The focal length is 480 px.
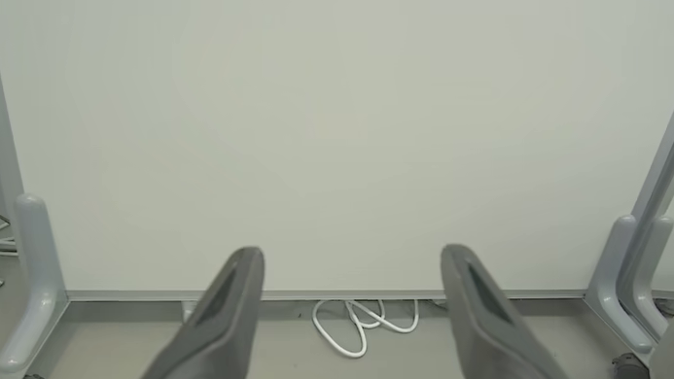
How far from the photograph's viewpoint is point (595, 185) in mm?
762

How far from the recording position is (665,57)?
679 mm

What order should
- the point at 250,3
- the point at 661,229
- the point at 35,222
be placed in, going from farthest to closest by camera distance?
the point at 661,229 → the point at 35,222 → the point at 250,3

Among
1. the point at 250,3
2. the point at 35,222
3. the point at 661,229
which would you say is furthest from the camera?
the point at 661,229

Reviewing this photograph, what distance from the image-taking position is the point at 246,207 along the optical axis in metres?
0.72

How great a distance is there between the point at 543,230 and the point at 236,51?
564mm

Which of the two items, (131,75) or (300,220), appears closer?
(131,75)

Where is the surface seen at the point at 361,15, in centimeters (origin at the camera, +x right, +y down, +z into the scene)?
(3.2, -22.2, 62.1)

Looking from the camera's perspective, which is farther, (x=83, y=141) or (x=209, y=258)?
(x=209, y=258)

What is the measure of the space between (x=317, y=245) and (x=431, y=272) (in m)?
0.20

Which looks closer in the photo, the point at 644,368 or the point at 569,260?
the point at 644,368

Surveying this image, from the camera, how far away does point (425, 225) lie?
0.76 metres

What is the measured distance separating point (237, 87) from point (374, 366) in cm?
47.6

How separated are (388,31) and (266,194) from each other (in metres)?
0.29

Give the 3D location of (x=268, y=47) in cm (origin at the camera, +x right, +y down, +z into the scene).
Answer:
(-8.6, -18.2, 62.8)

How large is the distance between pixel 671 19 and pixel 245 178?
0.65 meters

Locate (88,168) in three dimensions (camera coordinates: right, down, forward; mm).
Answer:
(-342, -28, 675)

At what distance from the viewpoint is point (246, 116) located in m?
0.66

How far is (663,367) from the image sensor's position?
0.58 meters

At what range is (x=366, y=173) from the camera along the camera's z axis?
71.5cm

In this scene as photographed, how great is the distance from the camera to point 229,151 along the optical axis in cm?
68.2

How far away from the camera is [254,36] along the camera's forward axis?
0.62 metres

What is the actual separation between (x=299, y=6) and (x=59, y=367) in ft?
2.05
